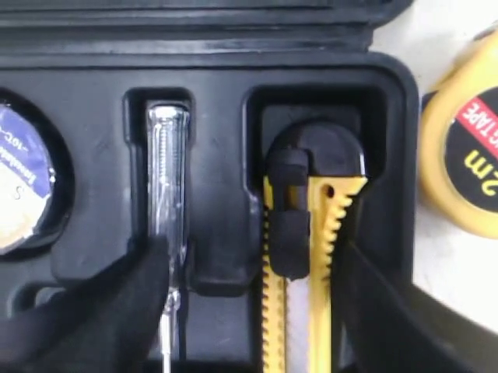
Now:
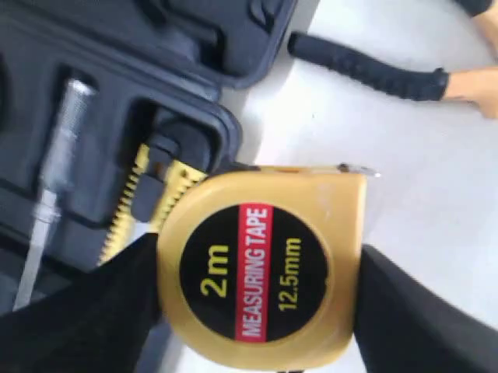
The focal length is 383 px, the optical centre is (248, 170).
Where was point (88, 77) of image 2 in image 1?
[175, 92]
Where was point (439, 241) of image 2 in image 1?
out of view
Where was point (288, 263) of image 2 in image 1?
moved
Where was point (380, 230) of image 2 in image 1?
out of view
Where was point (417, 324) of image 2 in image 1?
on the gripper
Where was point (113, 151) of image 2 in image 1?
[240, 176]
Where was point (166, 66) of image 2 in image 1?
[283, 30]
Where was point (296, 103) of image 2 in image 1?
[433, 31]
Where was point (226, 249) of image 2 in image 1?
moved
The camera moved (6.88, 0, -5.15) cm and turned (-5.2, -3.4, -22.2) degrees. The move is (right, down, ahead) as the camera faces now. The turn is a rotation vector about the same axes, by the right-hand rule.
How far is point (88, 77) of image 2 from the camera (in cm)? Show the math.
In image 1: (175, 92)
Lens distortion: small
Without the rotation = (175, 92) rotated by (5.2, 3.4, 22.2) degrees = (238, 38)
Disparity in x = 238 - 88 = 150 px
Pixels from centre = 238 - 248 = -10 px
Depth = (focal length * move right - pixels from centre * move ahead) / disparity = (383 * 6.88 - (-10) * (-5.15)) / 150 = (2635.04 - 51.5) / 150 = 2583.54 / 150 = 17.2 cm
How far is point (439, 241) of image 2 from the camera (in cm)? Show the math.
In image 1: out of view, so can't triangulate
Depth by eye ~ 18.3 cm
